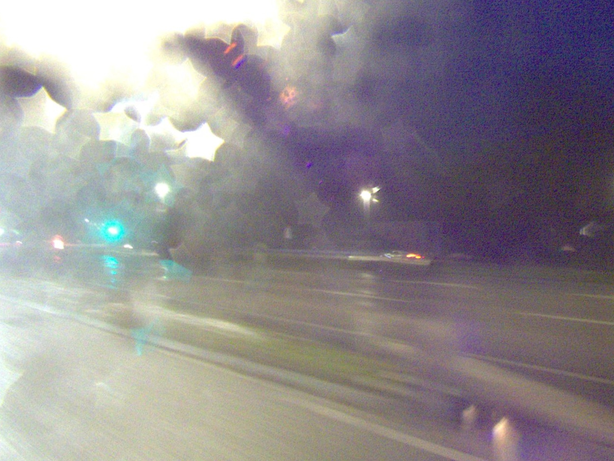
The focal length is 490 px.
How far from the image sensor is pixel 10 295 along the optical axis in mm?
12303

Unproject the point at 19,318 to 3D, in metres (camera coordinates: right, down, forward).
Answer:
(-5.30, 1.60, 9.60)

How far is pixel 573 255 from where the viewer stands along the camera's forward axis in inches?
1958

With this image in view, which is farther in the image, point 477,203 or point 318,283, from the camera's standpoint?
point 477,203

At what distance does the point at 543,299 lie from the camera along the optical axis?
10463 millimetres

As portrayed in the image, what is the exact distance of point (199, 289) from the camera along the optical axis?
14.3 metres

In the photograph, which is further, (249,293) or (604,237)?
(604,237)

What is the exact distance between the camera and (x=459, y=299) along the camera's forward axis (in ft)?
35.7

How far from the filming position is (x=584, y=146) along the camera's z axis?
2154 cm

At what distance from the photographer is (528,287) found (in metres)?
13.0

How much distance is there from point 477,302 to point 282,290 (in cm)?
562

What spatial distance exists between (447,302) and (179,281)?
32.7ft

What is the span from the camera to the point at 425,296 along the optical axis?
11.4m

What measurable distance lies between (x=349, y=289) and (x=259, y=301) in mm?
3166

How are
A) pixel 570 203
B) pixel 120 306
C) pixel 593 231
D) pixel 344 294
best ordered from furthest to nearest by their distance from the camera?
pixel 593 231
pixel 570 203
pixel 344 294
pixel 120 306

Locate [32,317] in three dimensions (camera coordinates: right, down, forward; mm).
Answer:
(-5214, 1624, 9871)

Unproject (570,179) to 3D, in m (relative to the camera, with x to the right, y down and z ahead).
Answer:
(10.42, -1.94, 18.35)

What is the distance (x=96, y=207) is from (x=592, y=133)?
18613 mm

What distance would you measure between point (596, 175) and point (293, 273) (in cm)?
1319

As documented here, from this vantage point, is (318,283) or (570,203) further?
(570,203)

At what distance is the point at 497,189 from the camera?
2002 centimetres

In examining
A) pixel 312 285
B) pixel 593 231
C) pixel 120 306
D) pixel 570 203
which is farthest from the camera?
pixel 593 231

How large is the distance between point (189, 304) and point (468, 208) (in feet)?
52.0
